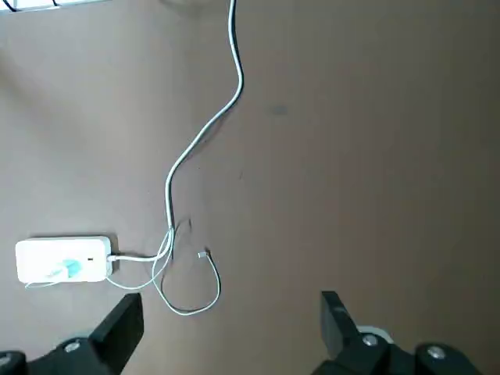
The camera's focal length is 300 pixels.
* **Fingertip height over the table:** 18.6 in
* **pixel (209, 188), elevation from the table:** 0.0 in
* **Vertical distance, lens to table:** 24.6 in
